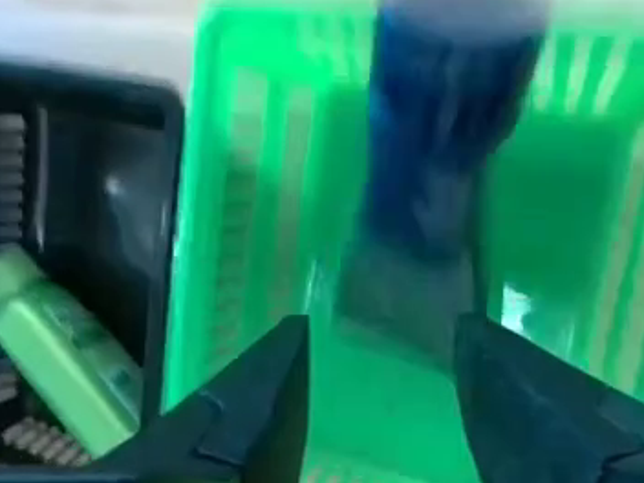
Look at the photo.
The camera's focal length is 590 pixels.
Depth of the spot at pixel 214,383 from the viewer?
Approx. 7.8 cm.
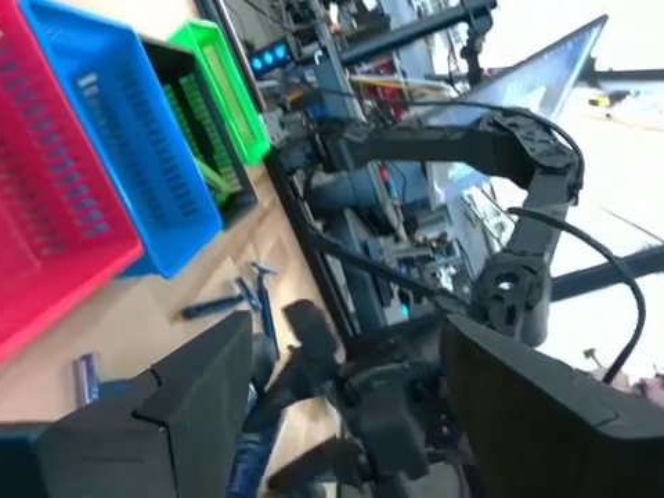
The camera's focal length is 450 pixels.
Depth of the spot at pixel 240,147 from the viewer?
Approx. 46.9 cm.
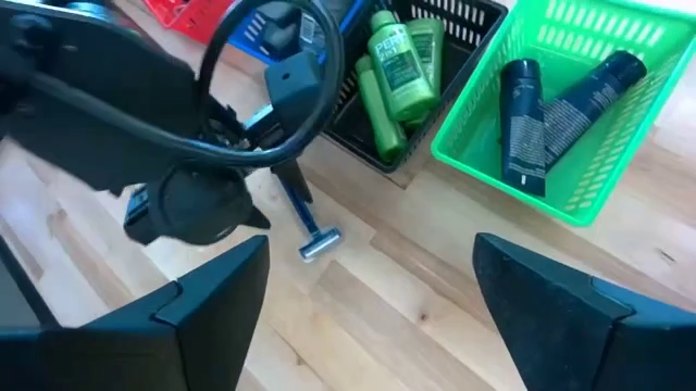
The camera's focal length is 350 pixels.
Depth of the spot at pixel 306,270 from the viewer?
Approx. 33.2 cm.
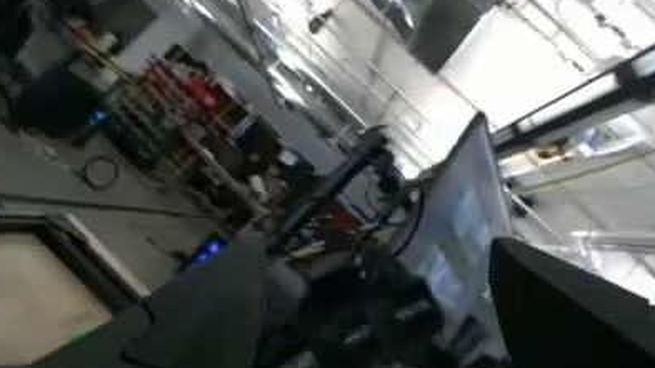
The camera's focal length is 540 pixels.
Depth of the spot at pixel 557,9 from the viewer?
Approx. 329.3 cm.
